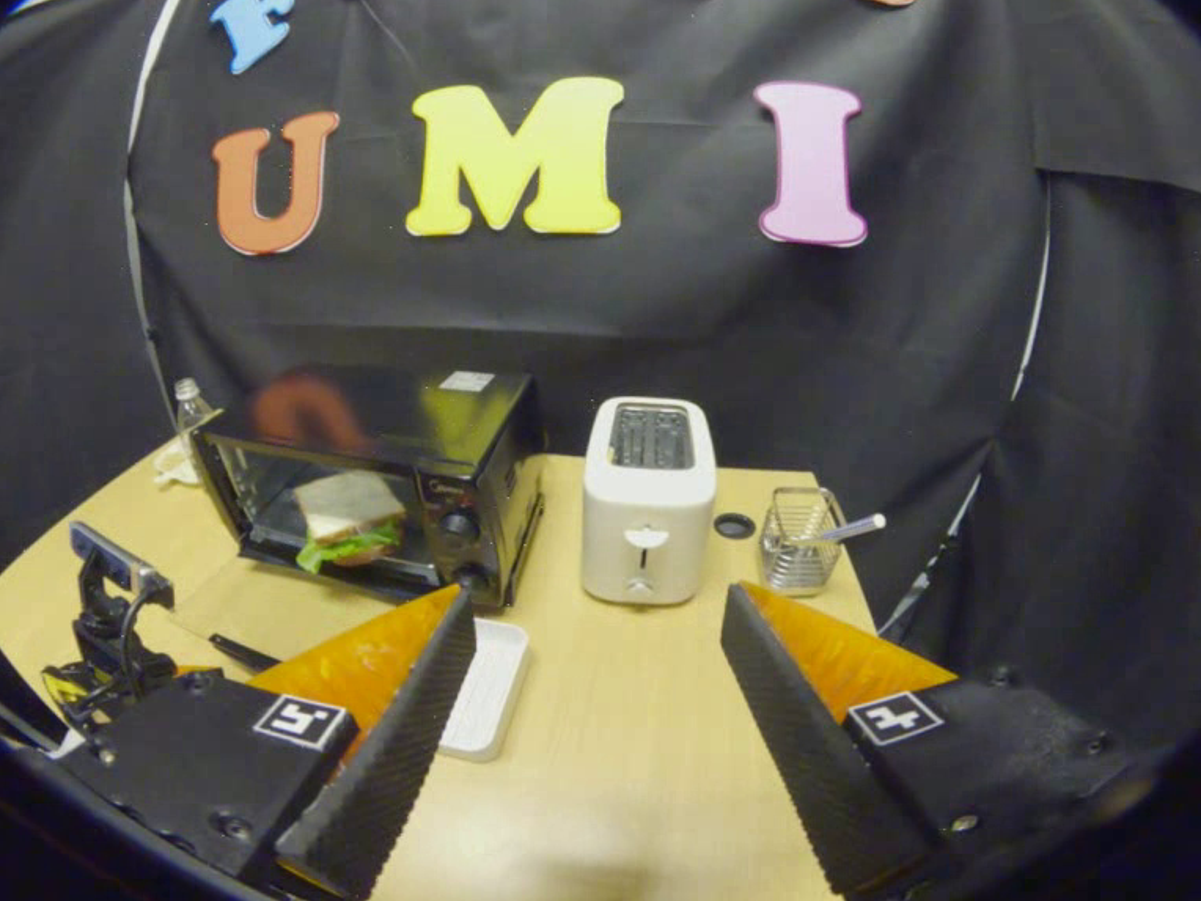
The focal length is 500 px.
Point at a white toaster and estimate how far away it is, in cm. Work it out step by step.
Position in the image: (653, 469)
Edge pixels: (583, 498), (712, 503)
Apparent size = √((712 − 583)² + (503 − 498)²) = 129 px
Physical size ≈ 11.3 cm
Depth = focal length × physical size ÷ apparent size = 500 × 11.3 ÷ 129 = 43.8 cm
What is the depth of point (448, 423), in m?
0.464
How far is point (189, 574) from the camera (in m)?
0.458
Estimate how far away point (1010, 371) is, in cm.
65.9
